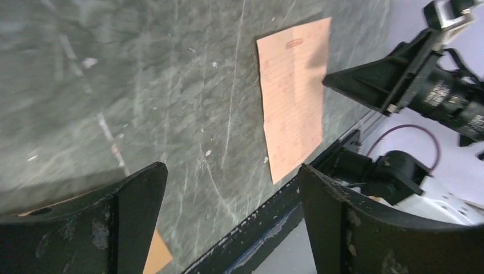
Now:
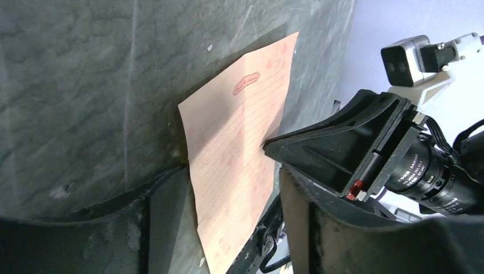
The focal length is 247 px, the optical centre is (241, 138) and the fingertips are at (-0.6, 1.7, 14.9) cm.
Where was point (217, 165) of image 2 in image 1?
[275, 86]
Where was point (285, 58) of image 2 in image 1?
[321, 34]
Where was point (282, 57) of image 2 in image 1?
[319, 33]
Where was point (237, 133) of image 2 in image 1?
[289, 74]
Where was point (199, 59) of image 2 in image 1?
[267, 23]
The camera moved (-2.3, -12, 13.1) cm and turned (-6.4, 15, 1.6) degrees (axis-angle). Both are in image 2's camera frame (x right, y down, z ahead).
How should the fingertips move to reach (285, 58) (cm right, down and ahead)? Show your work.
In image 1: (321, 34)
Lens distortion: small
With the camera's turn undone = (321, 34) rotated by (6.4, -15, -1.6) degrees = (253, 4)
Parallax in y = 4 - 58 = -54 px
Pixels from centre = 4 - 138 = -134 px
Depth = (focal length * move down - pixels from centre * move ahead) / parallax = (247 * (-12) - (-134) * 13.1) / (-54) = (-2964 - (-1755.4)) / (-54) = -1208.6 / (-54) = 22.4 cm
Right of the camera = (x - centre x) * depth / focal length = (285 - 241) * 22.4 / 247 = 4.0 cm
Down from the camera = (y - centre y) * depth / focal length = (58 - 138) * 22.4 / 247 = -7.3 cm
Offset = (right, down, depth) - fingertips = (4.0, -7.3, 22.4) - (-0.6, 1.7, 14.9) = (4.6, -9.0, 7.5) cm
Between the fingers? no
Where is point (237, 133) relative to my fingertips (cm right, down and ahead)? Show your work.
In image 1: (289, 74)
Lens distortion: small
With the camera's turn undone = (289, 74) rotated by (6.4, -15, -1.6) degrees = (222, 44)
Parallax in y = 44 - 133 = -89 px
Pixels from centre = 44 - 138 = -94 px
Depth = (focal length * move down - pixels from centre * move ahead) / parallax = (247 * (-12) - (-94) * 13.1) / (-89) = (-2964 - (-1231.4)) / (-89) = -1732.6 / (-89) = 19.5 cm
Right of the camera = (x - centre x) * depth / focal length = (237 - 241) * 19.5 / 247 = -0.3 cm
Down from the camera = (y - centre y) * depth / focal length = (133 - 138) * 19.5 / 247 = -0.4 cm
Offset = (right, down, depth) - fingertips = (-0.3, -0.4, 19.5) - (-0.6, 1.7, 14.9) = (0.3, -2.1, 4.6) cm
Between the fingers? no
